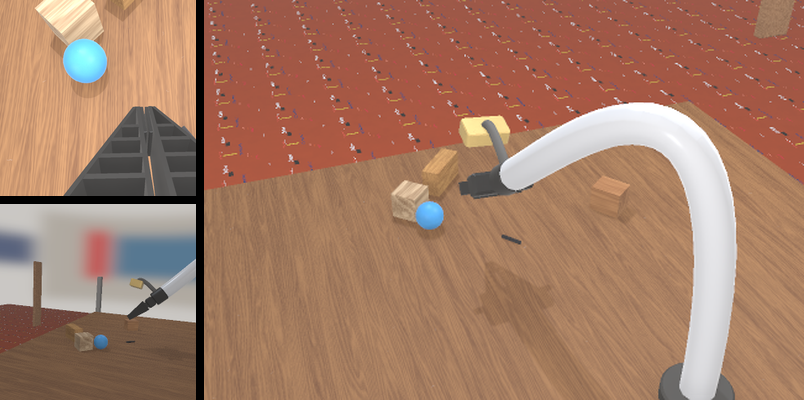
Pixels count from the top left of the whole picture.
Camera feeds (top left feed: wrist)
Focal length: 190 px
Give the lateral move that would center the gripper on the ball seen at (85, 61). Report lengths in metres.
0.047 m left, more or less.
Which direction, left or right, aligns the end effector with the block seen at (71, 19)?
I'd say left.
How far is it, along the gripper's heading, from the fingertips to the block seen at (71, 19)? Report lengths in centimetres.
12.5 cm ahead.
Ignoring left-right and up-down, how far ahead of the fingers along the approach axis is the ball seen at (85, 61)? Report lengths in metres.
0.092 m from the fingertips.
